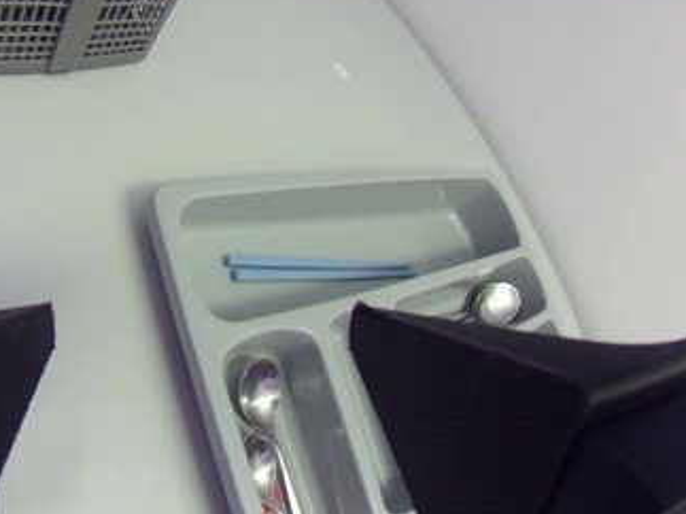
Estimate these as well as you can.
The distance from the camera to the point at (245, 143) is 0.35m.
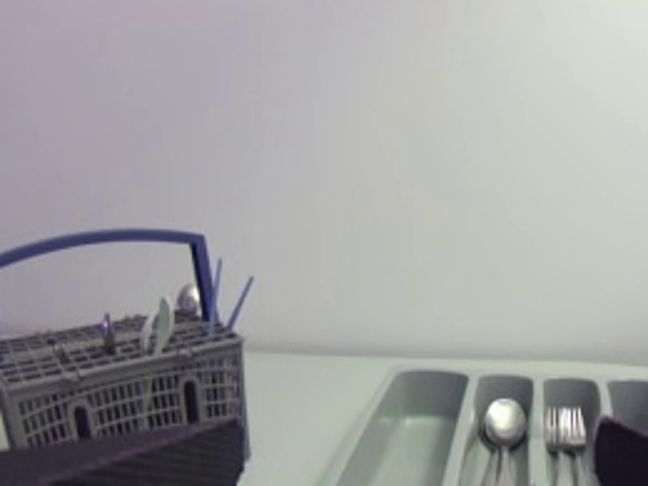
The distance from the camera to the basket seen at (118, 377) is 0.43m.
